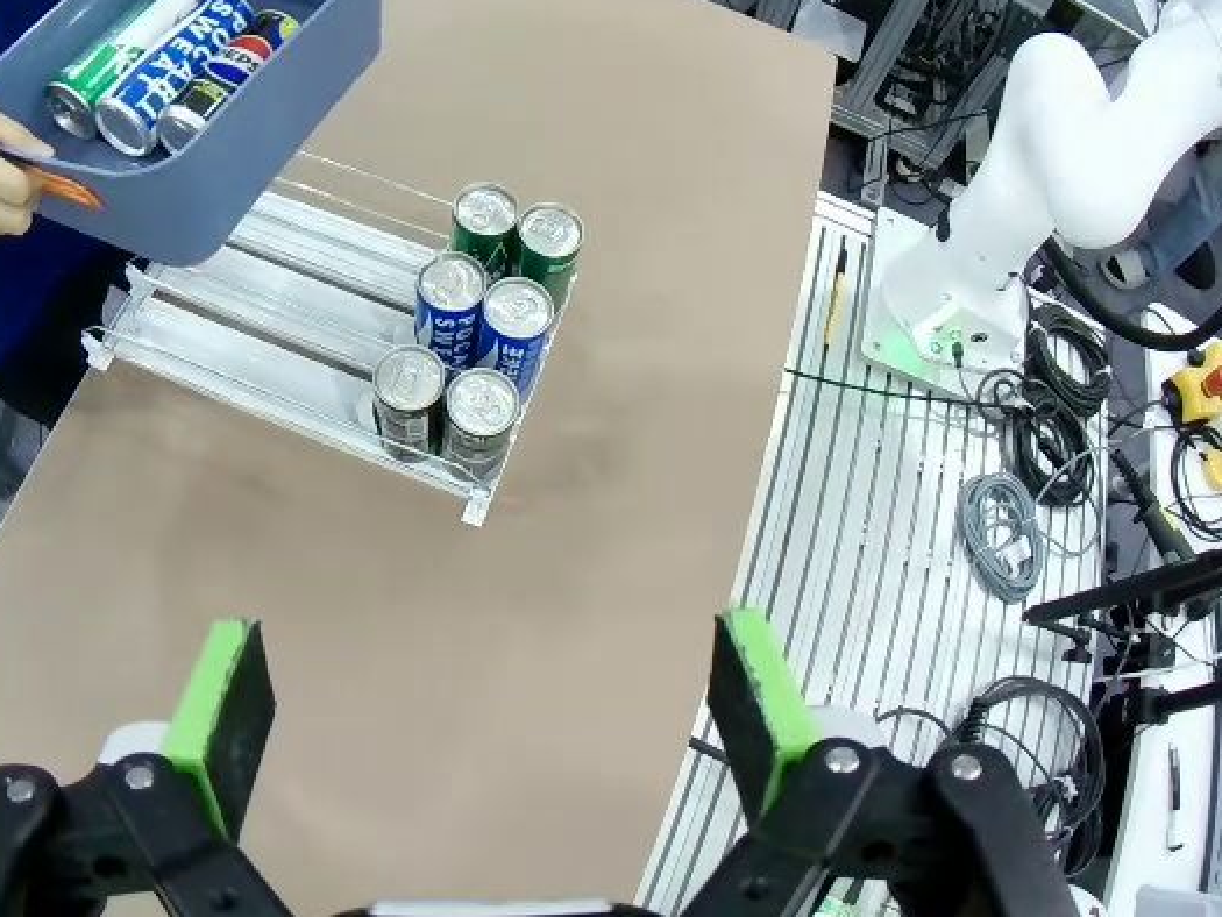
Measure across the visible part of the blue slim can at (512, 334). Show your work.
True size ~ 5.0 cm
Opposite edges: (480, 327), (546, 343)
Size in pixels = sqrt((546 - 480)**2 + (343 - 327)**2) = 68 px
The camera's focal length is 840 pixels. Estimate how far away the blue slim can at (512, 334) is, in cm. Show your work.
Distance = focal length * true size / size in pixels = 840 * 5.0 / 68 = 61.8 cm
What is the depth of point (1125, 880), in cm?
63.1
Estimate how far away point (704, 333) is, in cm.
77.8
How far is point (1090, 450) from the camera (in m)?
0.90
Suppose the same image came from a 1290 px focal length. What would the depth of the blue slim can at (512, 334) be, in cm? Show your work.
Distance = focal length * true size / size in pixels = 1290 * 5.0 / 68 = 94.9 cm
